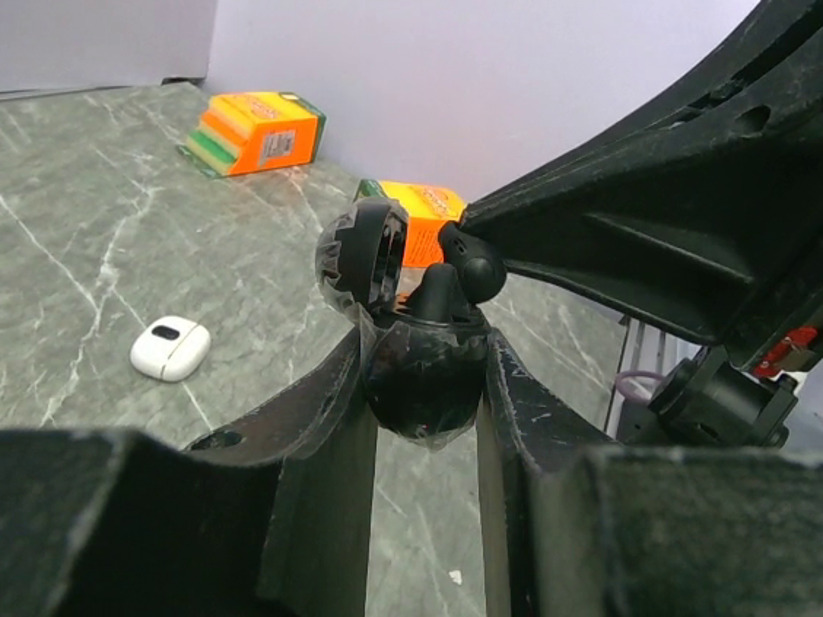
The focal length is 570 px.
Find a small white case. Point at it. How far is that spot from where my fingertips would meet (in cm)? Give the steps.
Where the fingertips would meet: pixel (433, 338), depth ~ 14.9 cm
Small white case: pixel (171, 347), depth ~ 40.2 cm
Forward = object depth - fingertip depth = 40.2 - 14.9 = 25.3 cm
Right of the fingertips ~ -19.6 cm
Down from the fingertips ~ 3.7 cm
Total distance = sqrt(forward**2 + right**2 + down**2) = sqrt(25.3**2 + (-19.6)**2 + 3.7**2) = 32.2 cm
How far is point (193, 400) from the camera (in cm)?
40.0
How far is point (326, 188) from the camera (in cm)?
72.0
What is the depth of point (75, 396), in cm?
36.9
